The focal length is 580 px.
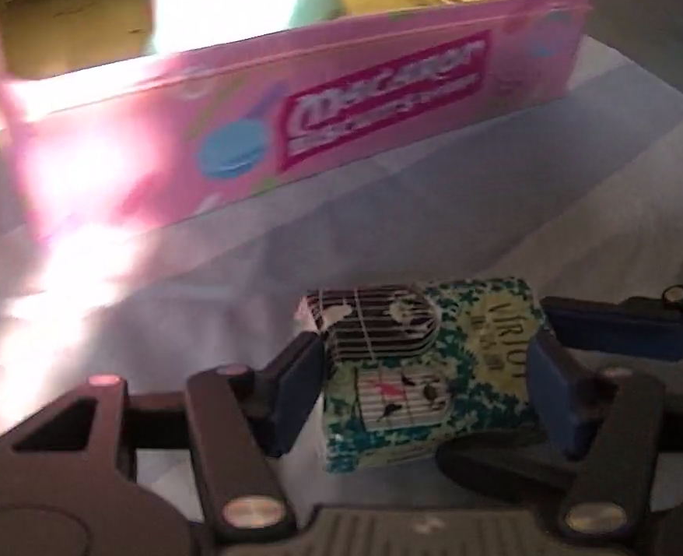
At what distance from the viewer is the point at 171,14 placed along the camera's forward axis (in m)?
0.240

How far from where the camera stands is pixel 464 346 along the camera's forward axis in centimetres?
15.6

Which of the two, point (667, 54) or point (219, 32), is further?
point (667, 54)

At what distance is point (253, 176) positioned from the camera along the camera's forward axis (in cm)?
22.7

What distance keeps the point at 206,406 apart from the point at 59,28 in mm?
336

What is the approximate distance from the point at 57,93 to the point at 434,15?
0.148 m

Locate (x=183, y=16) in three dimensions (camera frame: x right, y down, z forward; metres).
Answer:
(-0.075, -0.115, 0.239)

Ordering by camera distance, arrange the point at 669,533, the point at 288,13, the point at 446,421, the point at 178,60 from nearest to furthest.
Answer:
the point at 669,533 < the point at 446,421 < the point at 178,60 < the point at 288,13

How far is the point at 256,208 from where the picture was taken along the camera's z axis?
9.07 inches

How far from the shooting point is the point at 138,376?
0.574ft

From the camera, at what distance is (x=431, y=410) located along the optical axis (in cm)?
14.7

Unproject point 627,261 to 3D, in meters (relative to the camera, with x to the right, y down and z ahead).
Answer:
(0.127, -0.006, 0.238)

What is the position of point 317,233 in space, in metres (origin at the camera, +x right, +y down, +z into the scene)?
(-0.009, -0.017, 0.226)

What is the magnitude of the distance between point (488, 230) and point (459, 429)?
0.113m

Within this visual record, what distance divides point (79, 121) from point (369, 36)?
11.1cm

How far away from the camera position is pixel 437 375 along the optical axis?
15.2 centimetres

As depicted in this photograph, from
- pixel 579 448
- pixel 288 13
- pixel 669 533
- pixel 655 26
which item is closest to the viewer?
pixel 669 533

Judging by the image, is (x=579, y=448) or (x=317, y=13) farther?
(x=317, y=13)

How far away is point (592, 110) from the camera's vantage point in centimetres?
31.6

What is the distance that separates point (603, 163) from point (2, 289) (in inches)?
11.37

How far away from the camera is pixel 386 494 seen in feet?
0.533

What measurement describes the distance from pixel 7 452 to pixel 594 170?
0.285m
